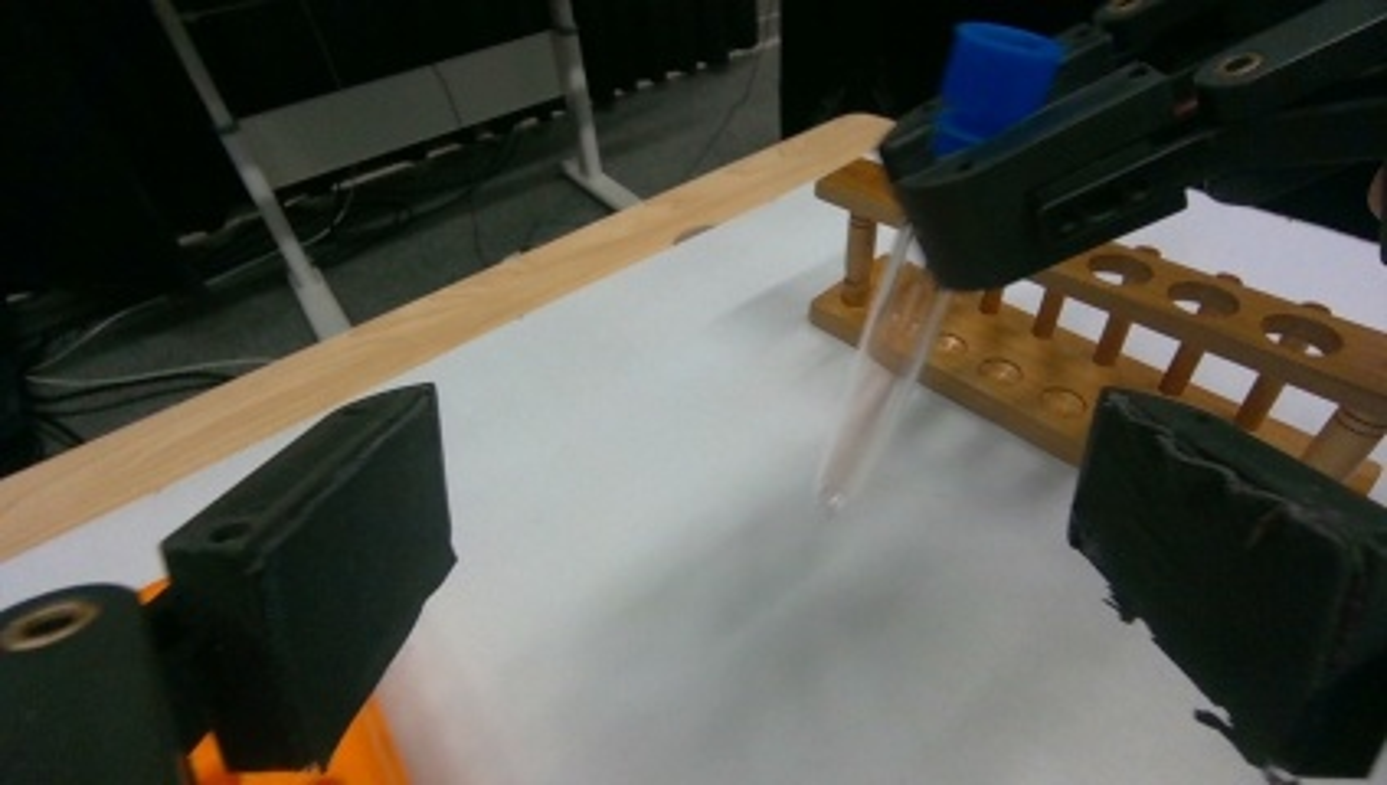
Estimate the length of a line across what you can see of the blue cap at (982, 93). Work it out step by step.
Real size ≈ 1.5 cm
Opposite edges: (942, 83), (1038, 107)
Size in pixels = √((1038 − 942)² + (107 − 83)²) = 99 px
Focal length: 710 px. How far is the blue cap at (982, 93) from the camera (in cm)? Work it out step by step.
Depth = focal length × real size / size in pixels = 710 × 1.5 / 99 = 10.8 cm
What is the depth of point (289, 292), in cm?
166.2
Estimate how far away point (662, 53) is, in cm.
234.4
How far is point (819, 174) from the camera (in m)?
0.57
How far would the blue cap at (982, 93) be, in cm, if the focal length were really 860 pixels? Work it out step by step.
Depth = focal length × real size / size in pixels = 860 × 1.5 / 99 = 13.0 cm
